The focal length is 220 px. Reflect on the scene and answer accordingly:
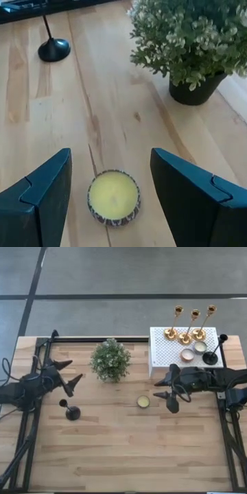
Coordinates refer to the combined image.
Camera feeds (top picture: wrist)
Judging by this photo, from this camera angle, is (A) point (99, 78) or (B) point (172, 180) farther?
(A) point (99, 78)

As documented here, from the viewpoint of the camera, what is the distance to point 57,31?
502mm

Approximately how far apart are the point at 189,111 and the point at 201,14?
0.541 feet

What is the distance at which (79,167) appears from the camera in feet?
1.011

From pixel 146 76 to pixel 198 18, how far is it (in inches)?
7.34

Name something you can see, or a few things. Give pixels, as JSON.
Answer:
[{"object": "small yellow candle tin", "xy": [113, 196]}]

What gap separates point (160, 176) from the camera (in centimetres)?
10.4

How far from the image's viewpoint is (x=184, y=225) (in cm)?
8.3

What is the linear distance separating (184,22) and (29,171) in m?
0.268

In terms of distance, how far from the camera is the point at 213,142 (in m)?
0.336

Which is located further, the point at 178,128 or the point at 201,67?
the point at 178,128

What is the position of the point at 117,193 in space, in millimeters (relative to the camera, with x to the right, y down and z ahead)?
(-8, 88, 285)

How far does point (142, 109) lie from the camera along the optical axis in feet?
1.212

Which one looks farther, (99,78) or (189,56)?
(99,78)

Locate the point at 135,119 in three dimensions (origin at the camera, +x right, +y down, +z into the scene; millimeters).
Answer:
(18, -6, 357)

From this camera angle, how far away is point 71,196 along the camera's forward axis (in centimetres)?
28.5

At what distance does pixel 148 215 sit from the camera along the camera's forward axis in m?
0.274

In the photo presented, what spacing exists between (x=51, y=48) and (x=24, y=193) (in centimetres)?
43.0
